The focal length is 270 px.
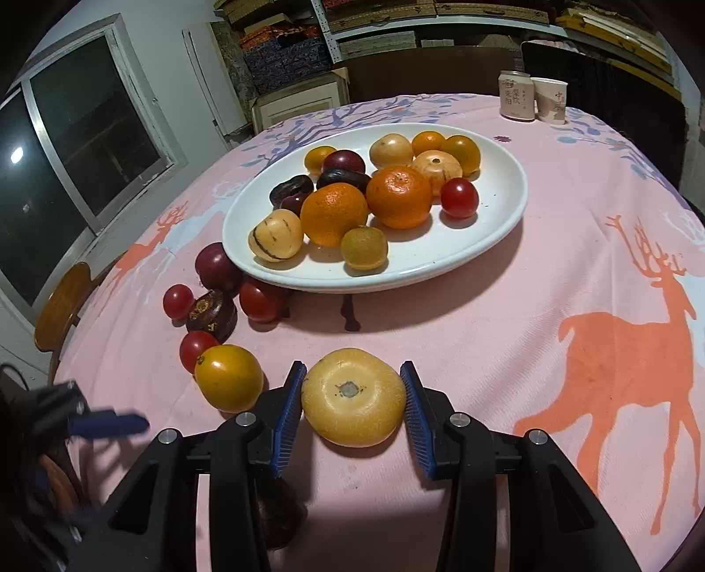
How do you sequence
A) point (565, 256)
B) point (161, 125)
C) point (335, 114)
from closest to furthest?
point (565, 256)
point (335, 114)
point (161, 125)

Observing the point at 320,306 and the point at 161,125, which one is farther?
the point at 161,125

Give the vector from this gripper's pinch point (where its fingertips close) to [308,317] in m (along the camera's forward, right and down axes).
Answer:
(0.039, -0.030, -0.025)

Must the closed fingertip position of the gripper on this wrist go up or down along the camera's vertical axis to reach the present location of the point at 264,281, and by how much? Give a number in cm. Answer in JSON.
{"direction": "up", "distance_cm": 4.7}

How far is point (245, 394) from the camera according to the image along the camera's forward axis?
119 millimetres

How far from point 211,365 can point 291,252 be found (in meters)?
0.092

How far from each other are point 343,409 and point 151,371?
181mm

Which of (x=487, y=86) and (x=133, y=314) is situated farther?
(x=487, y=86)

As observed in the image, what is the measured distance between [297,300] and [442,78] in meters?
1.326

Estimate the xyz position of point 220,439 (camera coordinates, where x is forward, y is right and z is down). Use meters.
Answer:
(0.065, -0.039, 0.041)

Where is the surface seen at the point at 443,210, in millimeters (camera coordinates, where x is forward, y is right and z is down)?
(189, 67, -67)

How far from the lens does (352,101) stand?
1124 mm

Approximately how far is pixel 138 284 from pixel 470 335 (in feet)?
1.201

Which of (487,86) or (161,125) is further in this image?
(161,125)

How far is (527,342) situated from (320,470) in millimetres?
116

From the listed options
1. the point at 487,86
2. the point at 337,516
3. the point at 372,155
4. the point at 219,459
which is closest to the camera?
the point at 219,459

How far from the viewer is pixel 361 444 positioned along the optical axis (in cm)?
9.5

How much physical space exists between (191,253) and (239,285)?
0.402ft

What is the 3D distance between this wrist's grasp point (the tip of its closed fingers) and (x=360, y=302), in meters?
0.050

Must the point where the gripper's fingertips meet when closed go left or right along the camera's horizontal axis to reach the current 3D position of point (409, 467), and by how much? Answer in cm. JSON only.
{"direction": "right", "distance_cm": 2.2}

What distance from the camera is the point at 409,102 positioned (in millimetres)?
456

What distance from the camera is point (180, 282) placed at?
0.781ft

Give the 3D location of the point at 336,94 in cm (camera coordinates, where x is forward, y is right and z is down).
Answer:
(107.7, -8.7, -103.6)

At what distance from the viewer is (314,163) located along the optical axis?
0.250 metres

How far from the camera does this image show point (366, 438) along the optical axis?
0.093m

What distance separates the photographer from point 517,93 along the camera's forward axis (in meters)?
0.283

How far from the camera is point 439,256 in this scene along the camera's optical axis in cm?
16.0
